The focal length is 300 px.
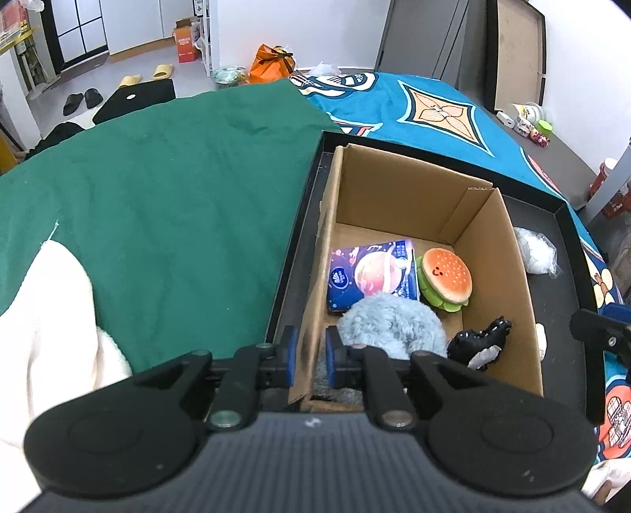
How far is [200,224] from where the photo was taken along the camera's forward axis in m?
0.30

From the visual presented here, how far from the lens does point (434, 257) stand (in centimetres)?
24.8

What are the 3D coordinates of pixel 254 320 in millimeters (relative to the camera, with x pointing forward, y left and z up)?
(249, 49, -51)

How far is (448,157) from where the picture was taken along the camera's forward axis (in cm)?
34.6

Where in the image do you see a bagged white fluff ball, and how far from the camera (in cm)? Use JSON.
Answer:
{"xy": [534, 251], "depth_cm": 27.8}

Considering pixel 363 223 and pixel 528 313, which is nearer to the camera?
pixel 528 313

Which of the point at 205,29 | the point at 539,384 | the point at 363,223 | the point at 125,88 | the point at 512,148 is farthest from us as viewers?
the point at 205,29

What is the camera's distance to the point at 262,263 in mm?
281

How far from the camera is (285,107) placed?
432 millimetres

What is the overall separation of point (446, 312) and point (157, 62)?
228.2 centimetres

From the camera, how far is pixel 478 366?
0.556 ft

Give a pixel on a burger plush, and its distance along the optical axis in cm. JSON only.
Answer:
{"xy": [446, 280], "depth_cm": 23.1}

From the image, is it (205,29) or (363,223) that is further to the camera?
(205,29)

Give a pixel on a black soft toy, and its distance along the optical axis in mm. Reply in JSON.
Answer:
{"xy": [481, 339], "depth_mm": 168}

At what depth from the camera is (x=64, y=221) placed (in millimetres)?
286

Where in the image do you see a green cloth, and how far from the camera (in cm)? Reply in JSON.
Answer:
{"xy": [158, 190], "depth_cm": 32.0}

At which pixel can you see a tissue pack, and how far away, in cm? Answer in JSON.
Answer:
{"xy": [371, 276], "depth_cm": 22.4}

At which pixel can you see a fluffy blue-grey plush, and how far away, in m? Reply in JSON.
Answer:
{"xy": [394, 324], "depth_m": 0.173}

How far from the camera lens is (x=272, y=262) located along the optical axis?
28.2 cm

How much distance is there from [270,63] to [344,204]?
117.1 cm

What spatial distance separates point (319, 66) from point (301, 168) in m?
1.17

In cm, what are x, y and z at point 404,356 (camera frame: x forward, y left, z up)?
(16.3, -5.6, -5.6)

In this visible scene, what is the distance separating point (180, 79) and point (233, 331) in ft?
5.64
